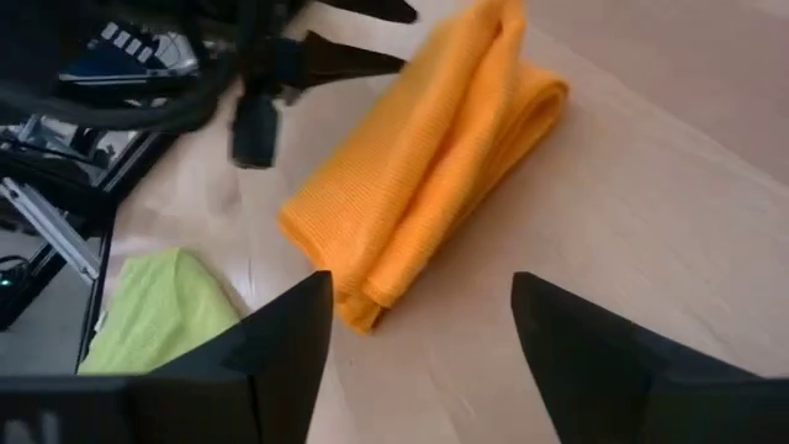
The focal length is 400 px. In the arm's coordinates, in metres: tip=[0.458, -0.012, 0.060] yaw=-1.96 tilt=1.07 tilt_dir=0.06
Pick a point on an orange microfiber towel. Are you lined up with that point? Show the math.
Orange microfiber towel: at (466, 111)
Spot straight below the gripper: (527, 343)
Error right in the image ~ 0.004 m
Error up in the image ~ 0.090 m
Image right, in the arm's axes = (cos(yaw), sin(yaw)) = (cos(-1.96), sin(-1.96)) = (-0.379, -0.925)
Image up, in the arm's axes = (-sin(yaw), cos(yaw)) = (0.925, -0.379)
Move = error right * image right + error up * image up = 0.004 * (-0.379, -0.925) + 0.090 * (0.925, -0.379) = (0.082, -0.038) m
New position = tip + move = (0.458, -0.012) + (0.082, -0.038) = (0.540, -0.050) m
Distance to move = sqrt(0.082**2 + (-0.038)**2) = 0.090 m
Lined up (within 0.02 m)? 0.090 >= 0.02, so no
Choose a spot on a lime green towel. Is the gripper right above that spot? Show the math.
Lime green towel: at (170, 308)
Spot straight below the gripper: (527, 343)
Error right in the image ~ -0.266 m
Error up in the image ~ 0.063 m
Image right, in the arm's axes = (cos(yaw), sin(yaw)) = (cos(-1.96), sin(-1.96)) = (-0.379, -0.925)
Image up, in the arm's axes = (-sin(yaw), cos(yaw)) = (0.925, -0.379)
Move = error right * image right + error up * image up = -0.266 * (-0.379, -0.925) + 0.063 * (0.925, -0.379) = (0.159, 0.222) m
New position = tip + move = (0.458, -0.012) + (0.159, 0.222) = (0.617, 0.210) m
Distance to move = sqrt(0.159**2 + 0.222**2) = 0.273 m
Lined up (within 0.02 m)? 0.273 >= 0.02, so no
